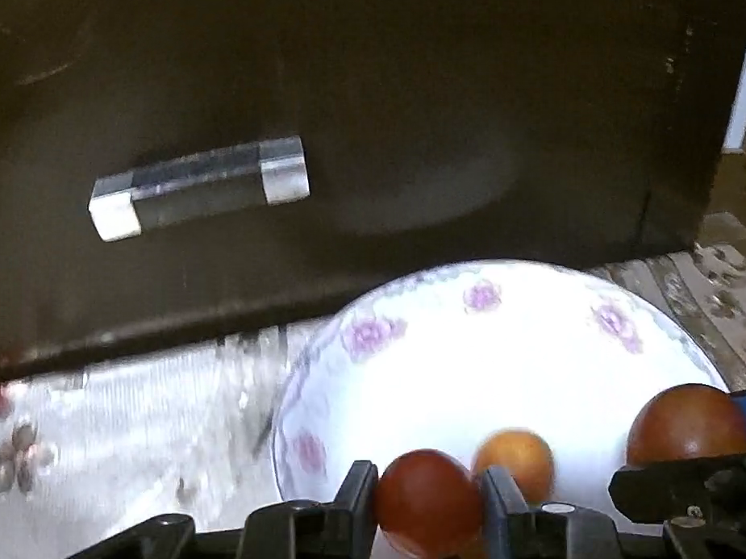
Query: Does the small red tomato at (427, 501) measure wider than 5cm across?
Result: No
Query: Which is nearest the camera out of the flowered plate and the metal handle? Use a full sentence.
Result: Between the metal handle and the flowered plate, the nearer to the camera turns out to be the metal handle.
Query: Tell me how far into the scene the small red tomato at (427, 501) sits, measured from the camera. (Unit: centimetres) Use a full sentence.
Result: The distance from the camera to the small red tomato at (427, 501) is 13.5cm.
